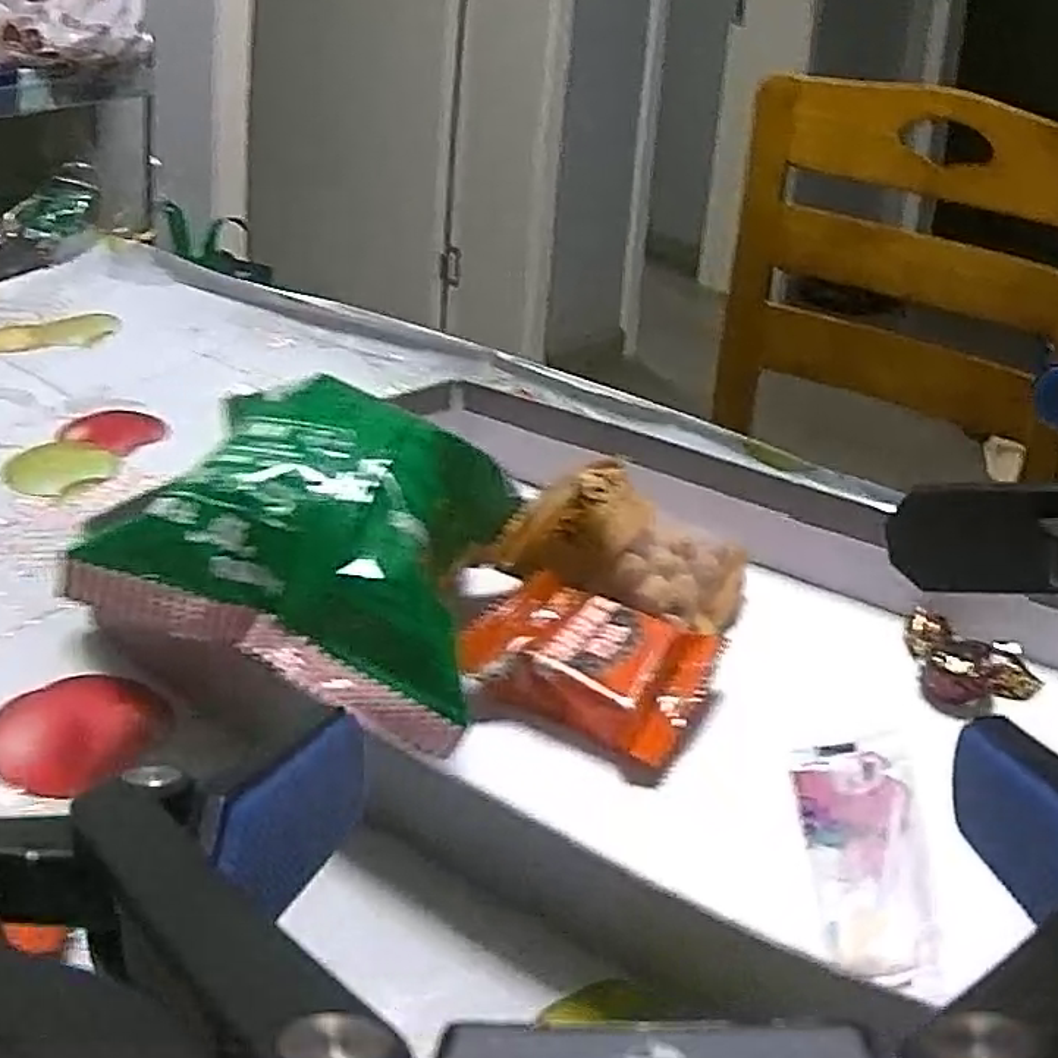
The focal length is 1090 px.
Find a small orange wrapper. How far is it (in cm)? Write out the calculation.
Location: (609, 672)
Edge pixels: (482, 615), (698, 710)
Size in pixels = sqrt((698 - 482)**2 + (710 - 615)**2) = 236 px
Actual size ~ 7.0 cm
Depth = focal length * actual size / size in pixels = 1090 * 7.0 / 236 = 32.3 cm
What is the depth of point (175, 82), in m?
1.605
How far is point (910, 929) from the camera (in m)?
0.243
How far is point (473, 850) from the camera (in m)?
0.246
